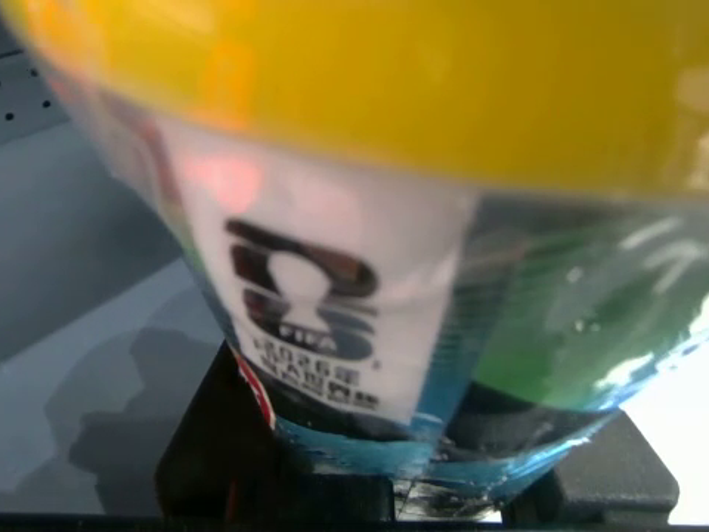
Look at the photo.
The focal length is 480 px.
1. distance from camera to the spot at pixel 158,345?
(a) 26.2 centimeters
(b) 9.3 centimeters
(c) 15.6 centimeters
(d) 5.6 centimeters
(a) 26.2 centimeters
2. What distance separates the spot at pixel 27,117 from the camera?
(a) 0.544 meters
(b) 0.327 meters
(b) 0.327 meters
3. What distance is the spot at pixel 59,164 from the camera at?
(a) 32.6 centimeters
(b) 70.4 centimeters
(a) 32.6 centimeters
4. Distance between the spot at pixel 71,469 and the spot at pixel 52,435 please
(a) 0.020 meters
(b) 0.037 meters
(a) 0.020 meters
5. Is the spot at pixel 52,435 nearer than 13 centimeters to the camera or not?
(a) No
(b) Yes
(a) No
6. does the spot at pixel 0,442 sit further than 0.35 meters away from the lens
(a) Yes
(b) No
(b) No
